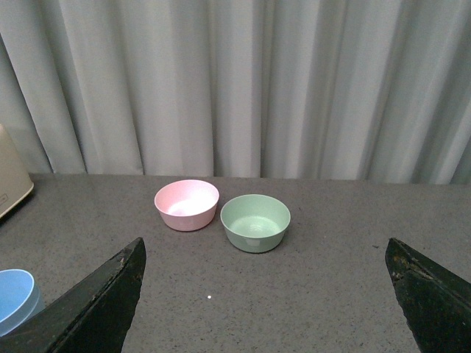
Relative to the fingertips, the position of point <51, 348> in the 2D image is lower.
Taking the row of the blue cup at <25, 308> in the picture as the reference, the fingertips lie above it.
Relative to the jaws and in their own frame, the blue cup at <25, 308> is 226 mm left, 196 mm down and 117 mm forward.
